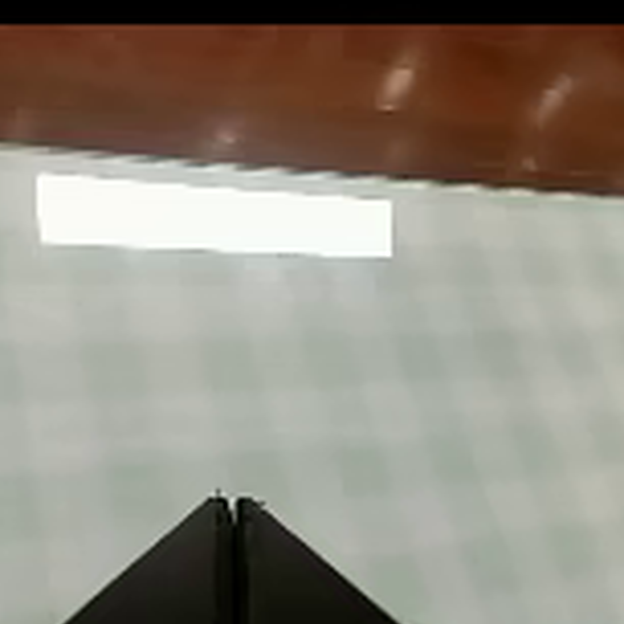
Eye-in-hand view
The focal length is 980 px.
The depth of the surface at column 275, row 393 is 608 mm.
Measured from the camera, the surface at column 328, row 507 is 586 mm away.
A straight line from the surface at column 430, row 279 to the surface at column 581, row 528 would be 205 mm long.
